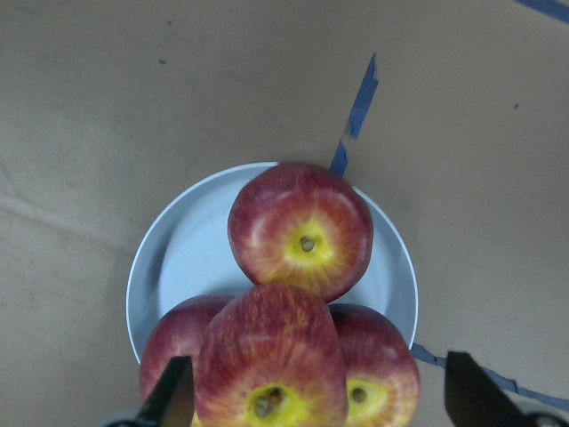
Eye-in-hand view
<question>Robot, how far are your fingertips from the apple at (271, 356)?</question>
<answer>0.8 in</answer>
